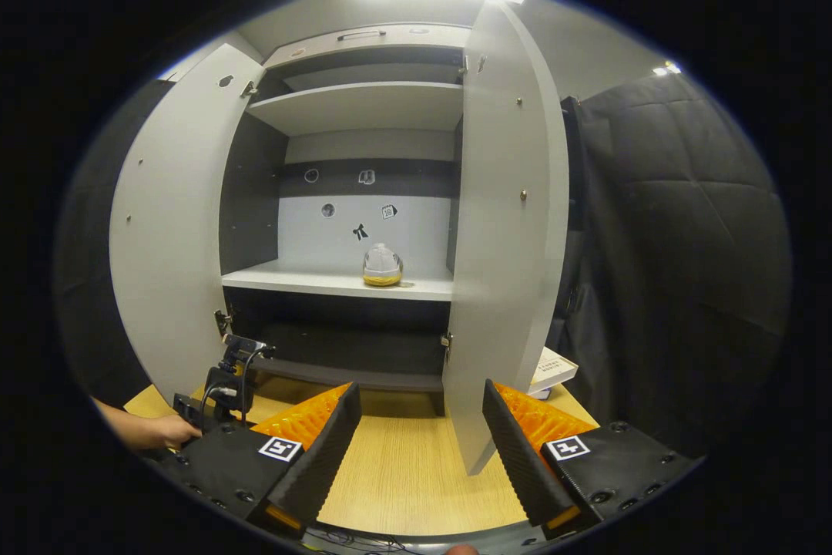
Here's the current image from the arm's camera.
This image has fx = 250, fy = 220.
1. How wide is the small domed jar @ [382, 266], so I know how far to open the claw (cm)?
6.6 centimetres
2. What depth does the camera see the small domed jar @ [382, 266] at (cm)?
39.5 centimetres
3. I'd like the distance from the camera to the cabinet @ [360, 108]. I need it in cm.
41.6 centimetres
